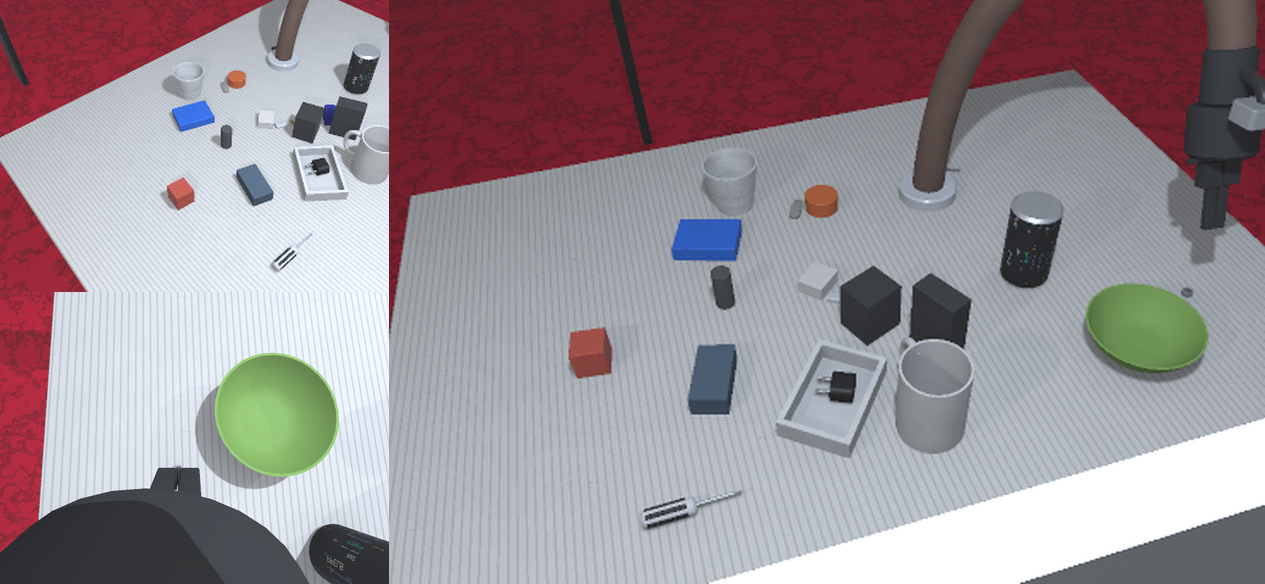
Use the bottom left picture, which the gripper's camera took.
How far forward of the tool tip is the can, along the tool axis? Roughly is fine.
roughly 3 cm
What's the horizontal offset of the can from the tool tip in this view? Roughly is fine.
16 cm to the right
Please report the distance between the fingertips and the bowl. Roughly is fine.
roughly 18 cm
